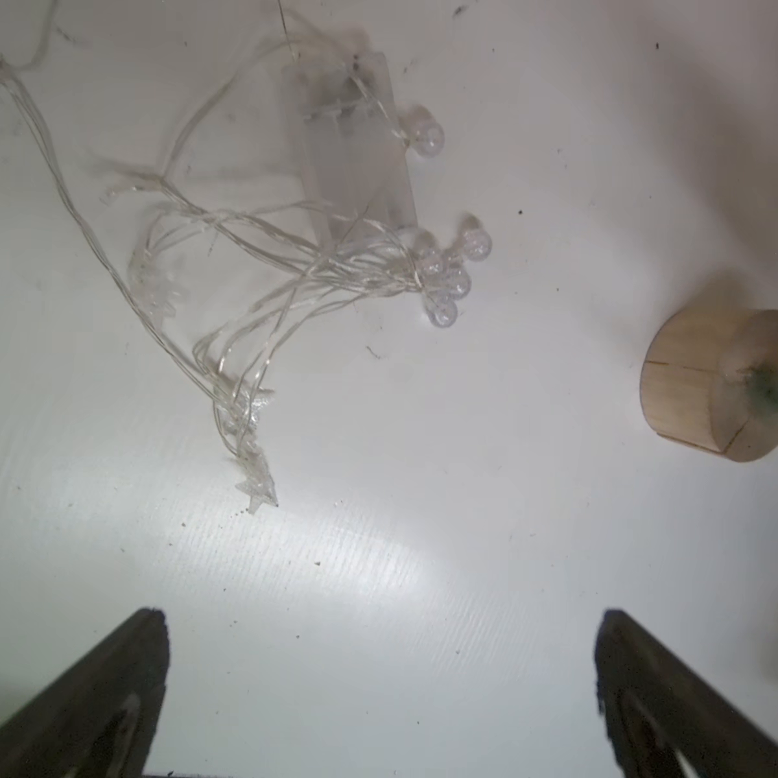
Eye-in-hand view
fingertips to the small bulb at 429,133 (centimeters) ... 23
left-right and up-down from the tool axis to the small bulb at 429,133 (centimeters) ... right 3, then up 10
